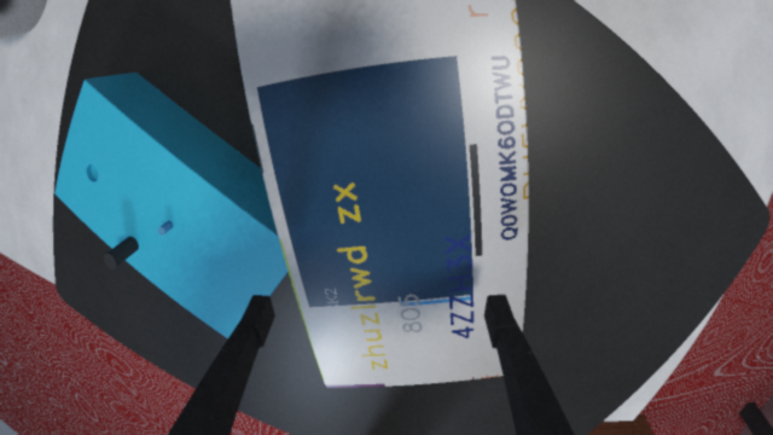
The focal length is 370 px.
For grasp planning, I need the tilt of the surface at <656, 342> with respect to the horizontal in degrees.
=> 0
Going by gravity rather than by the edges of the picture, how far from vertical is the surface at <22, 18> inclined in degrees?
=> 5
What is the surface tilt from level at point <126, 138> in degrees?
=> 0
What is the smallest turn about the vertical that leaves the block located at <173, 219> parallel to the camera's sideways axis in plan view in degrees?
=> 38
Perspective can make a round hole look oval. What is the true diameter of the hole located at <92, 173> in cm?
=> 1.1
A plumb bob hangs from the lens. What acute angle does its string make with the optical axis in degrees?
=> 23
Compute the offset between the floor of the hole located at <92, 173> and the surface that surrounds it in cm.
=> 0.5
